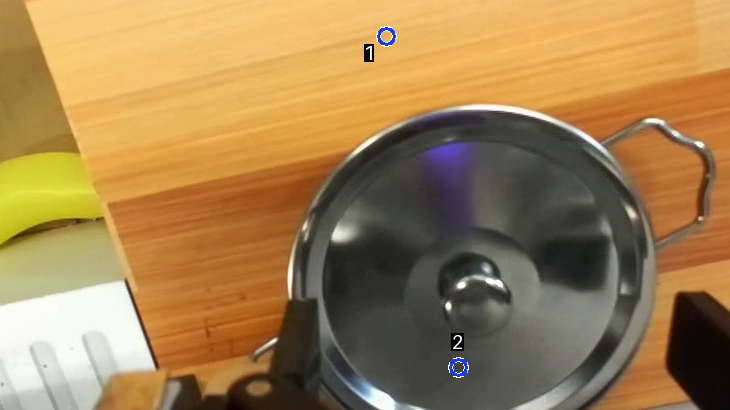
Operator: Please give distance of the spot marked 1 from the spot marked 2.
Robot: 3.9 inches
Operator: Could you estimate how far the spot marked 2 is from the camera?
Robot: 7.5 inches
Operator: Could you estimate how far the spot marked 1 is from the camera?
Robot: 7.5 inches
